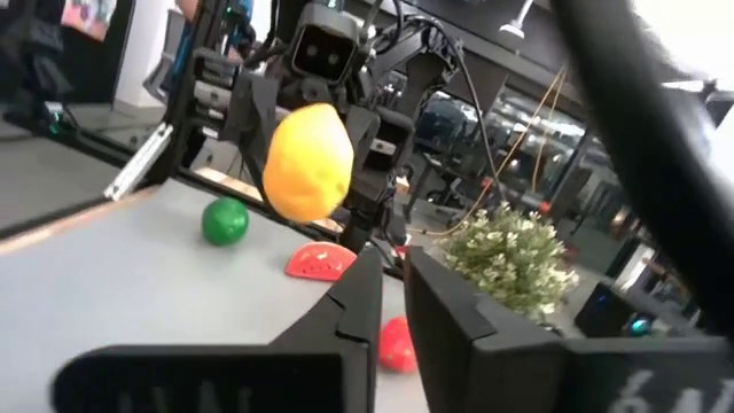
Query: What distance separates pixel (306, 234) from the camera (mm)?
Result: Roughly 699 mm.
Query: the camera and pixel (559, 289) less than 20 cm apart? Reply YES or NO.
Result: NO.
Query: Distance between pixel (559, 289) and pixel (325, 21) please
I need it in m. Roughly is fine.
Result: Roughly 0.44 m.
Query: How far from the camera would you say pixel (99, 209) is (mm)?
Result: Roughly 499 mm.
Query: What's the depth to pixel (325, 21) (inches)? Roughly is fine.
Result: Roughly 11 in.
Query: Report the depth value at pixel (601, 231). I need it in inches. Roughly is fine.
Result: Roughly 172 in.
